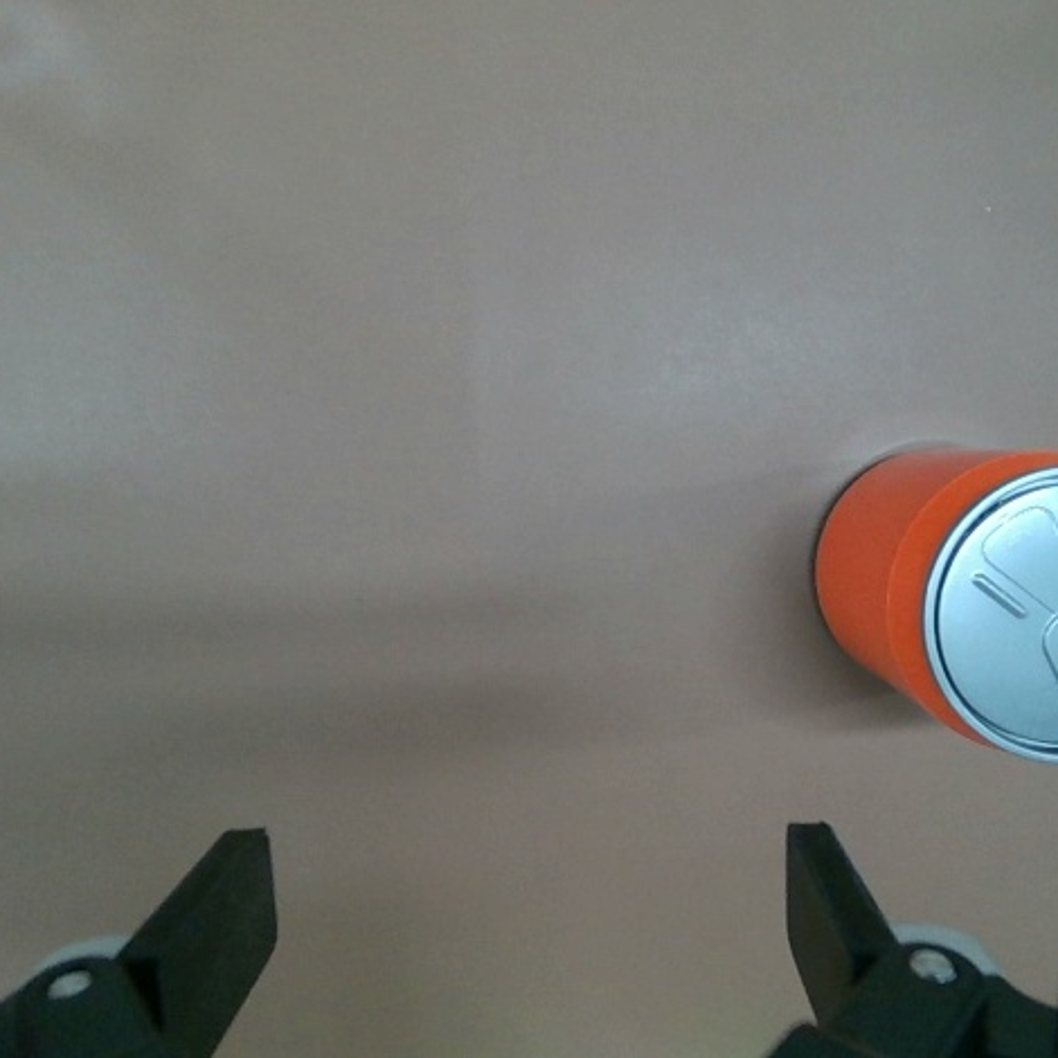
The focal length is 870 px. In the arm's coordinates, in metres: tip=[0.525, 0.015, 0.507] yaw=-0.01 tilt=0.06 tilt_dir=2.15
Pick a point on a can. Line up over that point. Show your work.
Can: at (1029, 590)
Going straight down, the gripper lands at: (589, 552)
Offset right in the image ≈ 0.243 m
Offset up in the image ≈ -0.004 m
Image right, in the arm's axes = (cos(yaw), sin(yaw)) = (cos(-0.01), sin(-0.01)) = (1.000, -0.010)
Image up, in the arm's axes = (-sin(yaw), cos(yaw)) = (0.010, 1.000)
Move = offset right × image right + offset up × image up = 0.243 × (1.000, -0.010) + (-0.004) × (0.010, 1.000) = (0.243, -0.006) m
Goal = tip + move = (0.525, 0.015) + (0.243, -0.006) = (0.768, 0.009) m
Distance to move = √(0.243² + (-0.006)²) = 0.243 m
Already lined up (within 0.02 m)? 0.243 ≥ 0.02, so no
